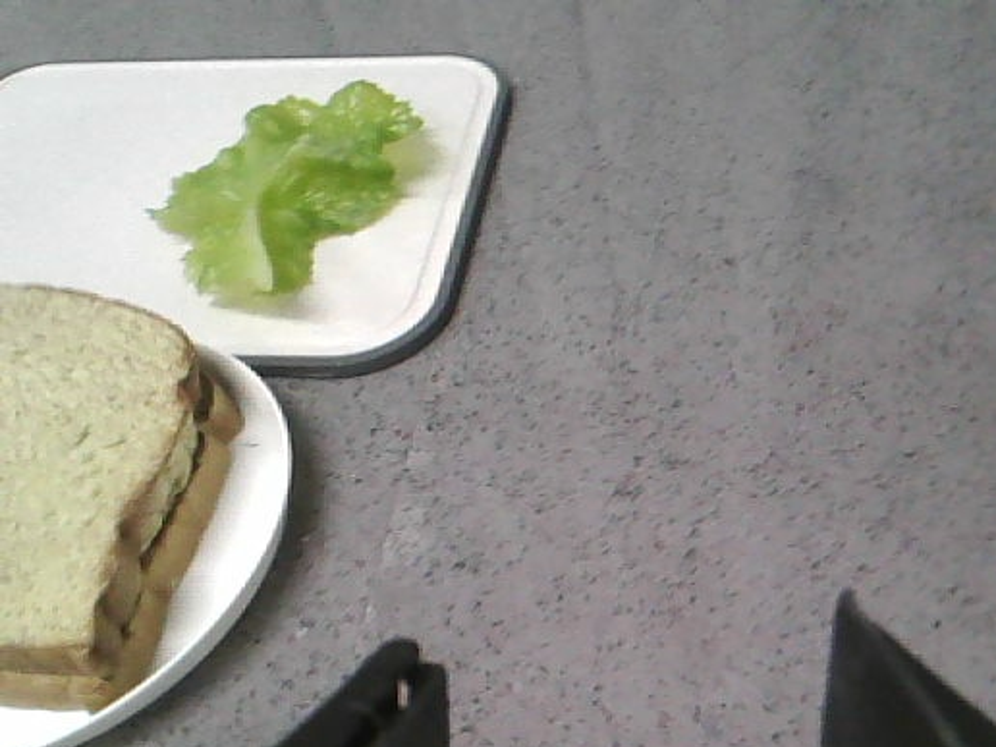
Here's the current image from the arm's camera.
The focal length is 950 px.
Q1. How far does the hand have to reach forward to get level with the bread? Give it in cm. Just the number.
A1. 20.8

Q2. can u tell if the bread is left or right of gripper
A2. left

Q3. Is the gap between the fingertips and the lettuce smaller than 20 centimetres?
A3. No

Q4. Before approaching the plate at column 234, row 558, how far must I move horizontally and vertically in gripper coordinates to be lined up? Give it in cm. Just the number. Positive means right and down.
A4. (-13.3, 8.1)

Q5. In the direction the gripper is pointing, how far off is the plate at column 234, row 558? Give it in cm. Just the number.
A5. 19.3

